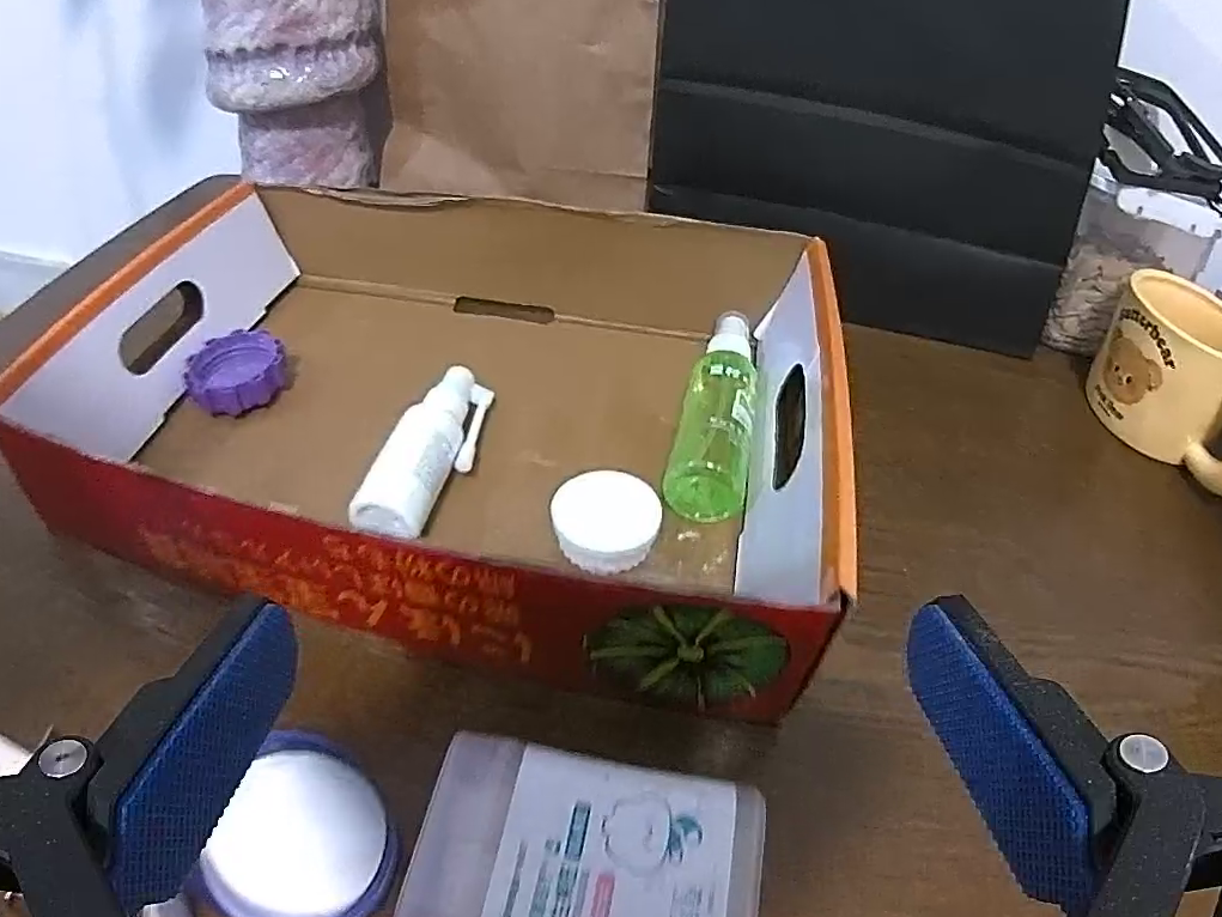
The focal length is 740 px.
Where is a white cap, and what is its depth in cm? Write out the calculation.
Location: (605, 518)
Edges: (551, 522), (662, 522)
Size in pixels = 662 - 551 = 111 px
Physical size: about 4.1 cm
Distance = focal length * physical size / size in pixels = 740 * 4.1 / 111 = 27.3 cm
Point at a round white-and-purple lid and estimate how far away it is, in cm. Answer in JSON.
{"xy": [291, 845], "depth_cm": 17.2}
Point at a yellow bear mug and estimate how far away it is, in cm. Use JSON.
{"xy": [1179, 386], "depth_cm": 30.3}
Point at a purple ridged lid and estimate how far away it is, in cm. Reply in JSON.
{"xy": [236, 376], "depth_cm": 32.2}
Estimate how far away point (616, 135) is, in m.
0.443
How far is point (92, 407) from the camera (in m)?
0.277
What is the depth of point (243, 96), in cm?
42.9
